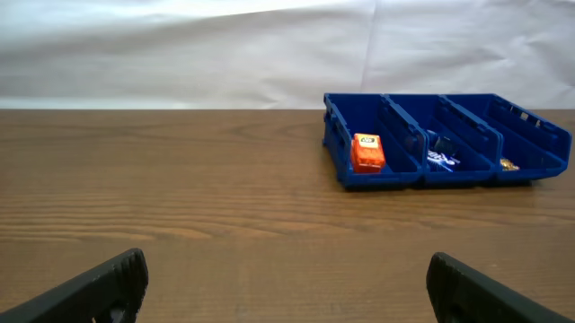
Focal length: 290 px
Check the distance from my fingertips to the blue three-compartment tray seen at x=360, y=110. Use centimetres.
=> The blue three-compartment tray is 42.1 centimetres away.
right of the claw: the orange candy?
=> Yep
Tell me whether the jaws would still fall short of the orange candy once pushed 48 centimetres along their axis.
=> Nope
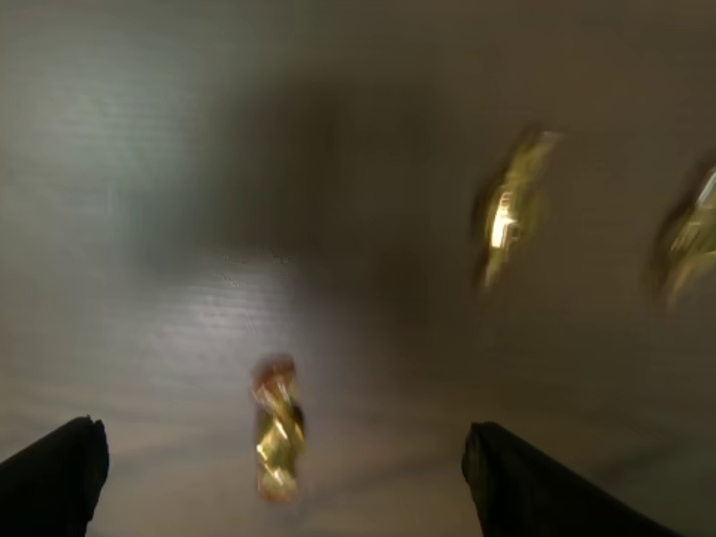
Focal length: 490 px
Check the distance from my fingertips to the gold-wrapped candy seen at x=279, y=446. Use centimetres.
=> The gold-wrapped candy seen at x=279, y=446 is 12.7 centimetres away.
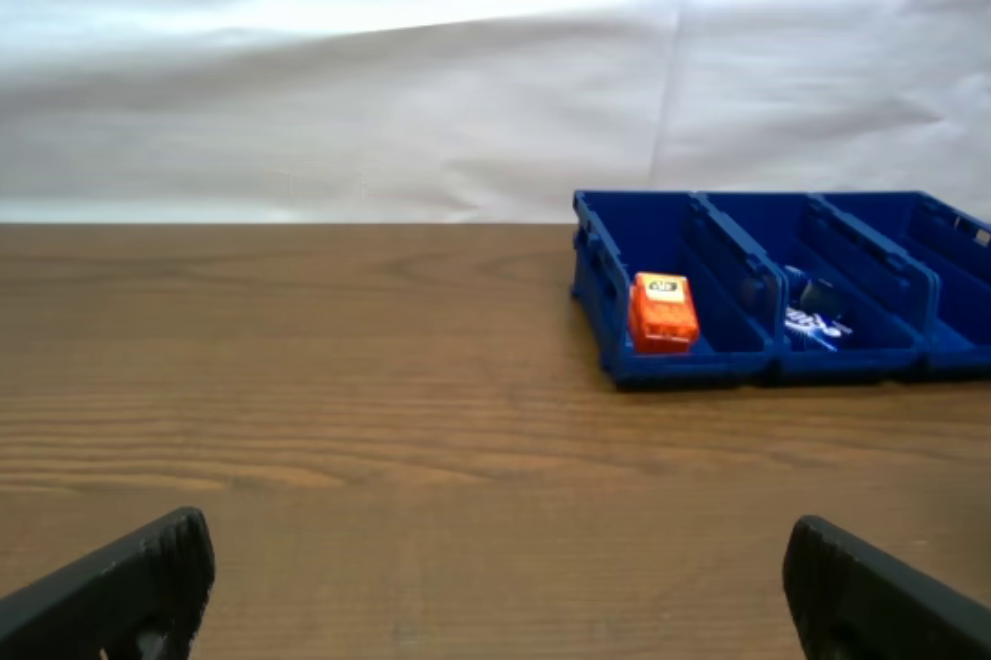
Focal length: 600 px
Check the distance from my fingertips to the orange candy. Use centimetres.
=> The orange candy is 30.8 centimetres away.
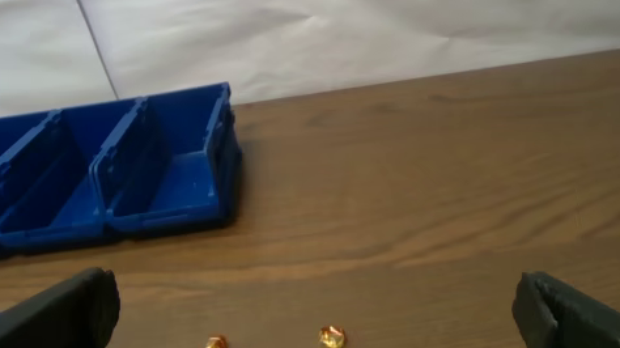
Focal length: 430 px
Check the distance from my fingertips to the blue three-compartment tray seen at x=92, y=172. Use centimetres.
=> The blue three-compartment tray is 31.9 centimetres away.
